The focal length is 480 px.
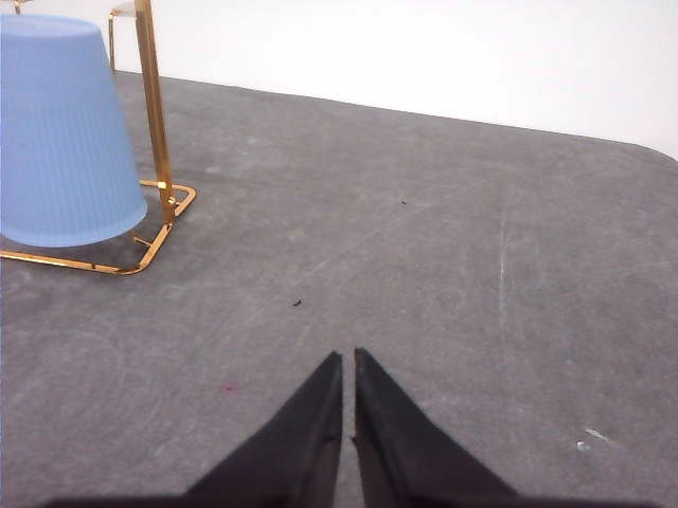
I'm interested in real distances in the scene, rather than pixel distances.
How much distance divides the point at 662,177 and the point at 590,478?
0.490 metres

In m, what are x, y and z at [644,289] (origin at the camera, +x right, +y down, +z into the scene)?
(0.231, 0.029, 0.376)

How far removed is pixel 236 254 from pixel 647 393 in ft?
0.915

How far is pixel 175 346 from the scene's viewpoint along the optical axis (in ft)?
0.889

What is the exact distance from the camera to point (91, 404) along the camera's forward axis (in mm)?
234

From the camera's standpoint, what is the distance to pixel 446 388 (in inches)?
10.58

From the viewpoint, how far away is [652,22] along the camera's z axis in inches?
23.64

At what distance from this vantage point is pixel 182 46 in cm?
67.4

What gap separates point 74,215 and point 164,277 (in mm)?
73

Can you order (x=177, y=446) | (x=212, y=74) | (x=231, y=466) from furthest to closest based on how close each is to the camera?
(x=212, y=74)
(x=177, y=446)
(x=231, y=466)

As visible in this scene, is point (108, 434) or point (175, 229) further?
point (175, 229)

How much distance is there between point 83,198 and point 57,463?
0.134 metres

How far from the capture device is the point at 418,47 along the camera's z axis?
0.646m

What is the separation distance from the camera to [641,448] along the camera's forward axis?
0.822 feet

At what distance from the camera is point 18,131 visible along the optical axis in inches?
9.31

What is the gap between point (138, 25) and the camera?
285 millimetres

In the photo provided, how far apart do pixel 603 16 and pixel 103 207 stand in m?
0.628

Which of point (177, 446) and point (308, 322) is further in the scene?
point (308, 322)

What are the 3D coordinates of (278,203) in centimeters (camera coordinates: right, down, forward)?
(-6.2, -4.3, 42.2)

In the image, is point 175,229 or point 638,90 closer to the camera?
point 175,229

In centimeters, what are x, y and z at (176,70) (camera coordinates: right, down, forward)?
(-24.7, -26.3, 69.3)

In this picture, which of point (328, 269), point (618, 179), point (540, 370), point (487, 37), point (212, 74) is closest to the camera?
point (540, 370)

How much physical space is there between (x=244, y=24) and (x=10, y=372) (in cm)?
55.2
